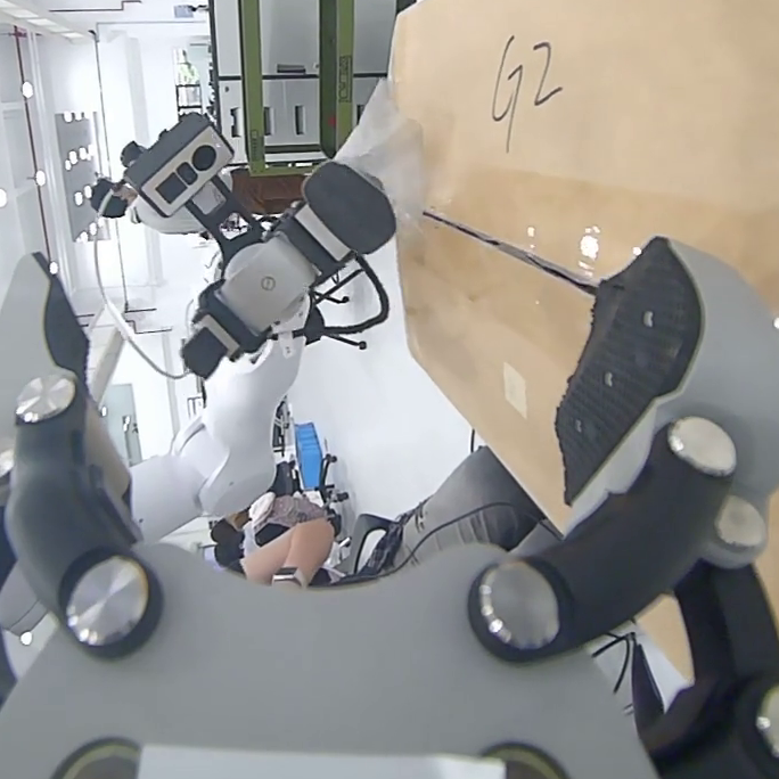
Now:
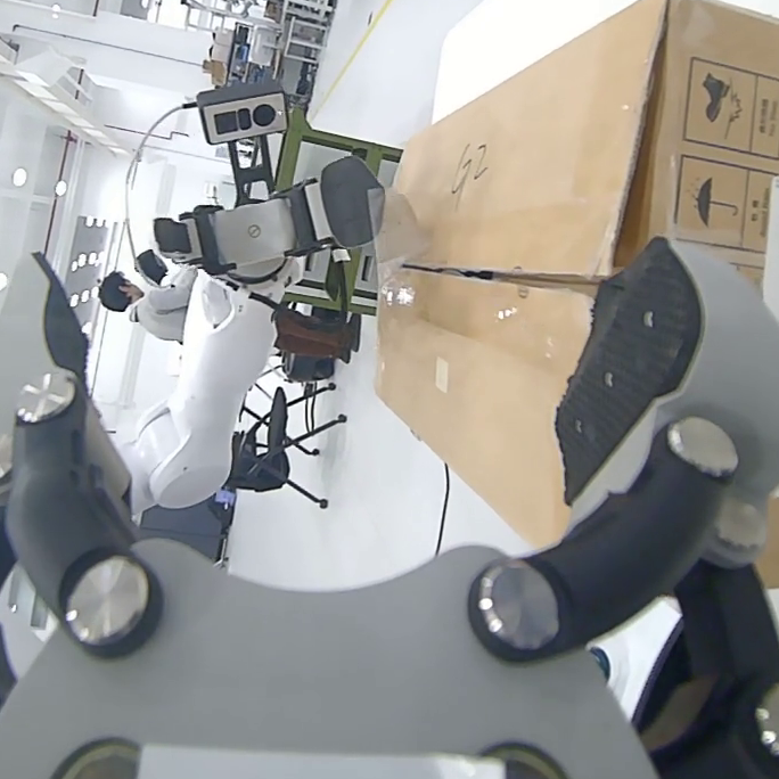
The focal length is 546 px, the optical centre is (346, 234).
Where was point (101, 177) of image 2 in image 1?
[65, 67]
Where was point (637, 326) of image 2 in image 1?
on the gripper
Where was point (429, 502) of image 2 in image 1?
hidden
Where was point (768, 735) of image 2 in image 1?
on the gripper
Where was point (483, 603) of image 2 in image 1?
on the gripper
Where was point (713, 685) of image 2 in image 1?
on the gripper
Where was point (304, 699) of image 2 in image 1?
on the gripper
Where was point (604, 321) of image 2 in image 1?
on the gripper
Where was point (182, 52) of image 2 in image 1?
out of view
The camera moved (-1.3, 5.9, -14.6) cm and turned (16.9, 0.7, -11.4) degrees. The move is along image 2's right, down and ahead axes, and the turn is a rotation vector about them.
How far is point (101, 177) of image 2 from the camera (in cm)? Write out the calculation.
Match in image 1: (65, 67)
Lens distortion: small
Without the rotation = (65, 67) rotated by (-16.9, -0.7, 11.4) degrees = (94, 182)
Disparity in x = 94 - 101 = -7 px, too small to triangulate
Depth by eye ≈ 683.1 cm
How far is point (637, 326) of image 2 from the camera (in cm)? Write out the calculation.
Match in image 1: it moves with the camera, so can't triangulate
Depth by eye ≈ 8.3 cm
